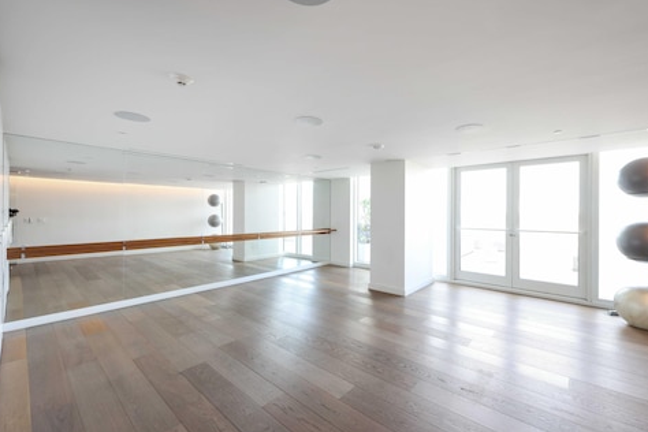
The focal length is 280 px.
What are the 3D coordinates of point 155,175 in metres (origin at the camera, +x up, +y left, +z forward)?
(0.82, 3.32, 6.01)

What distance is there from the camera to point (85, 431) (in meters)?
2.14

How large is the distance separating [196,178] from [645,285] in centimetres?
851

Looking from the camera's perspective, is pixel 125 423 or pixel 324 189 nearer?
pixel 125 423

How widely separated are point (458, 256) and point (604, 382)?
363 centimetres

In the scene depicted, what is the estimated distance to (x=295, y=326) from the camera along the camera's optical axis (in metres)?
3.79

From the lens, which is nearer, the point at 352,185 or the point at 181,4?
the point at 181,4

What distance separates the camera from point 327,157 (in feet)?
16.7

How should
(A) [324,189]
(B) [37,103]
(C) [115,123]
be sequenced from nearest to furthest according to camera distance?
1. (B) [37,103]
2. (C) [115,123]
3. (A) [324,189]

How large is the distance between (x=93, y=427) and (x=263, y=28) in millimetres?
2895

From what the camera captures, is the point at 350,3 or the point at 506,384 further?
the point at 506,384

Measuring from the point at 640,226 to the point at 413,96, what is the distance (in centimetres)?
362

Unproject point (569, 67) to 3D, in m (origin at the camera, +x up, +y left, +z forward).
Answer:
(1.03, -1.71, 1.74)

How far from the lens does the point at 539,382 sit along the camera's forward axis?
7.69 feet

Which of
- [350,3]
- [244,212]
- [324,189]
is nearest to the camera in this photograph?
[350,3]

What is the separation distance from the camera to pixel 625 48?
1.50m

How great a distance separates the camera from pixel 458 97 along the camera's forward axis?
2.29 meters

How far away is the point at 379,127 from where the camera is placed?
3.21m

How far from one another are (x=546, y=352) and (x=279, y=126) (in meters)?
3.93

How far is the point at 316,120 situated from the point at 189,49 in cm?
143

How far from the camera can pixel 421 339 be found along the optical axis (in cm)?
324

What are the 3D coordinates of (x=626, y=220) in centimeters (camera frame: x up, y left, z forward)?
(-8, -485, 393)

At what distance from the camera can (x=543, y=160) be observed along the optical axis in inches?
185
